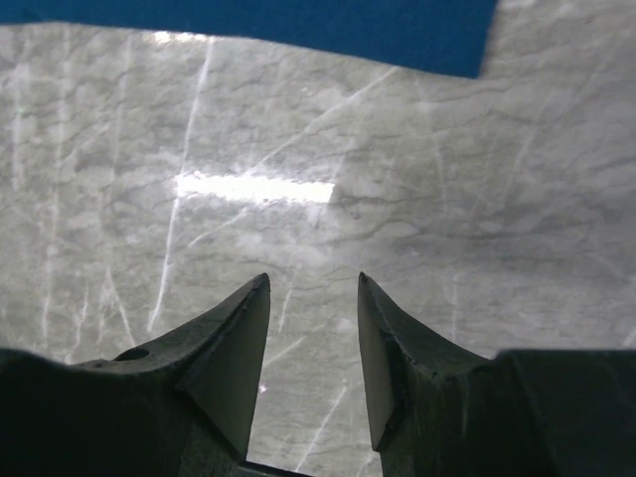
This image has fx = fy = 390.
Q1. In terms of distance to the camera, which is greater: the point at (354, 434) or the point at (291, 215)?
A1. The point at (354, 434).

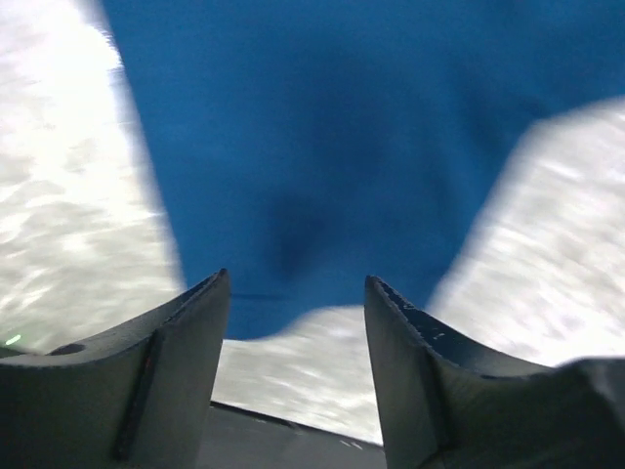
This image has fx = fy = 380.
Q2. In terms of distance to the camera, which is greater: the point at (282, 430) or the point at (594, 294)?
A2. The point at (282, 430).

